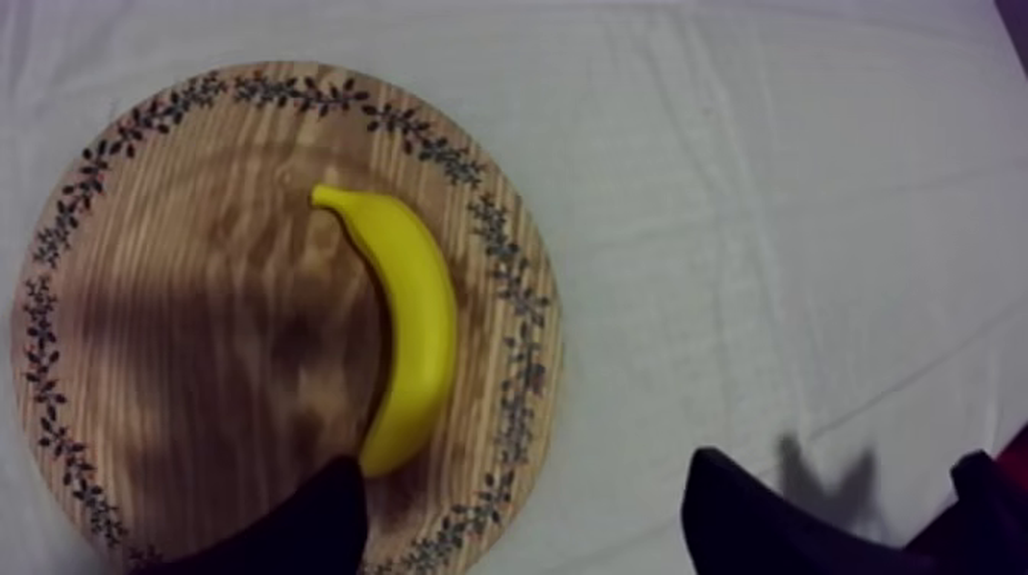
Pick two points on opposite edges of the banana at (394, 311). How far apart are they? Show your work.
Physical span ≈ 13.8 cm
Opposite edges: (372, 192), (419, 448)
Span in the image = √((419 − 372)² + (448 − 192)²) = 260 px
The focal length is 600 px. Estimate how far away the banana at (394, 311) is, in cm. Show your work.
Depth = focal length × physical span / span in the image = 600 × 13.8 / 260 = 31.8 cm
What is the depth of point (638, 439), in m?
0.346
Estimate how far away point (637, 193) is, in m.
0.375
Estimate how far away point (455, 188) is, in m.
0.333
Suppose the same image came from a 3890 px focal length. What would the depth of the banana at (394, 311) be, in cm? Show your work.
Depth = focal length × physical span / span in the image = 3890 × 13.8 / 260 = 206.5 cm
